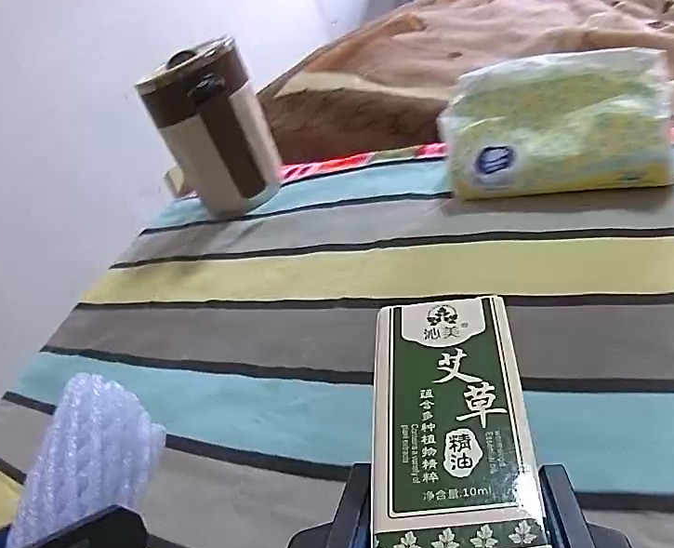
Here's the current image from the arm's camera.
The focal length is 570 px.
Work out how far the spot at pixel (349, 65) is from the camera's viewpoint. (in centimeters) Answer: Roughly 73.1 cm from the viewpoint.
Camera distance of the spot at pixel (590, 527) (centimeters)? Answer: Roughly 8.4 cm from the viewpoint.
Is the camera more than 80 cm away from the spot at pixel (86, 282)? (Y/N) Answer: Y
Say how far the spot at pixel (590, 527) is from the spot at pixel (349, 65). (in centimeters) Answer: ~72.3 cm
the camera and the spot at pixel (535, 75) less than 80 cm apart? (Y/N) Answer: Y
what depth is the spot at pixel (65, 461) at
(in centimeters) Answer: Roughly 15.6 cm.
